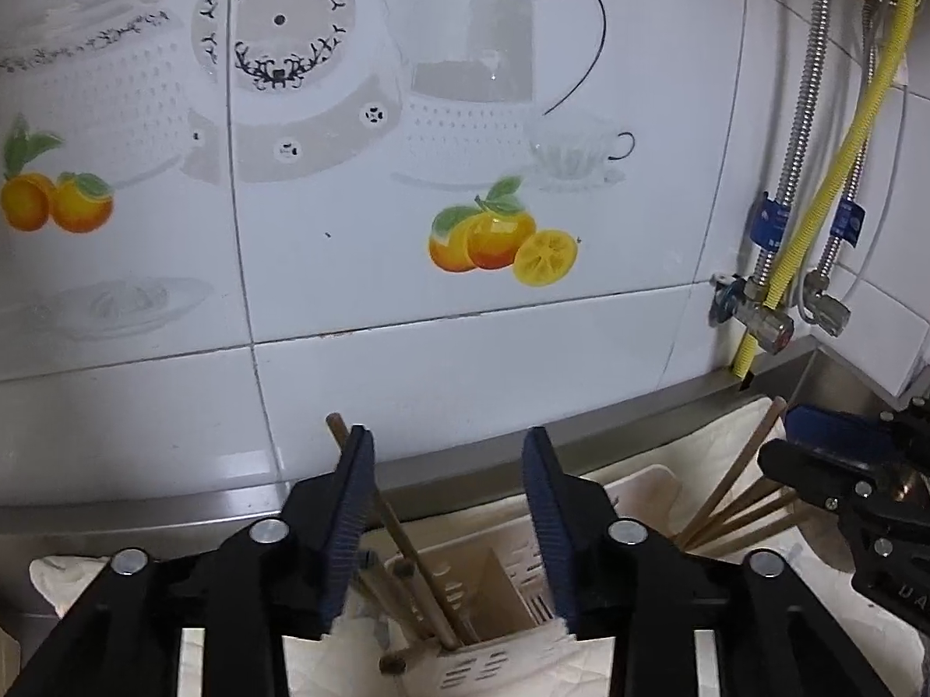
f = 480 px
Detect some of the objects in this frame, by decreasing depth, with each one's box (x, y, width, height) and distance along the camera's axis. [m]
1. metal water valve: [802, 270, 49, 67], 0.384 m
2. metal water valve: [710, 276, 84, 78], 0.330 m

